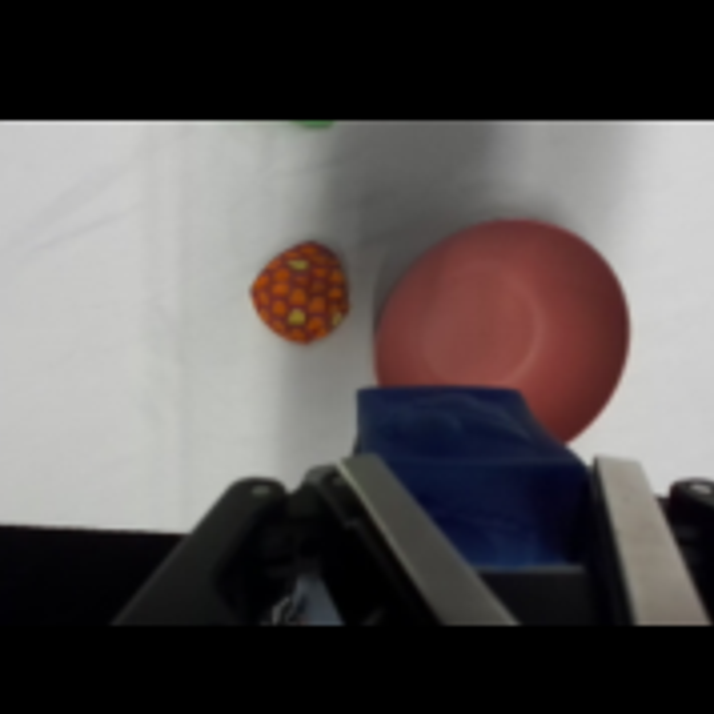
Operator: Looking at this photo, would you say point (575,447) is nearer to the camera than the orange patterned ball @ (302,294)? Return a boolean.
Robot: False
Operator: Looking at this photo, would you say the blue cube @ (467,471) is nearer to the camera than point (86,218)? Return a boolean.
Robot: True
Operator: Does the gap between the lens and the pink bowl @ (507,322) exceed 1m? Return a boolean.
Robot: False
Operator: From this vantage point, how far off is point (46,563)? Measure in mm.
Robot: Looks like 433mm.
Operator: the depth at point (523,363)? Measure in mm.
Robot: Looks like 399mm.
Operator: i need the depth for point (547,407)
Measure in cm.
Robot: Roughly 38.3cm from the viewpoint.
